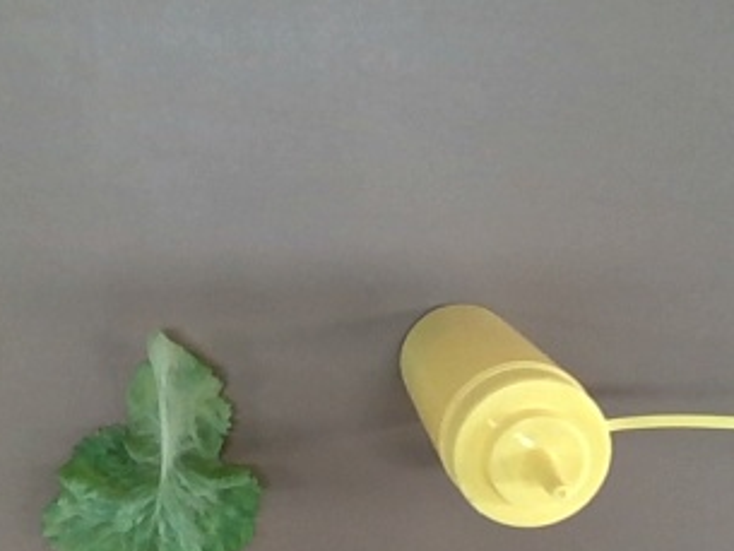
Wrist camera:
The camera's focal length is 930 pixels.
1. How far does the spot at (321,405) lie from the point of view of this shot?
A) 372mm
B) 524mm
B
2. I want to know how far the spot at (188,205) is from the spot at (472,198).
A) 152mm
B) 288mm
A
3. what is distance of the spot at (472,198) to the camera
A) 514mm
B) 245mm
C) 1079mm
A
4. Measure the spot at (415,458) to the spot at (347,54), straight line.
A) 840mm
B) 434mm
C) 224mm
C
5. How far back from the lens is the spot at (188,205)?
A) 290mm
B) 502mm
B
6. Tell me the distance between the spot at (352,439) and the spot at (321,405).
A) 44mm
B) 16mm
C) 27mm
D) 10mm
C
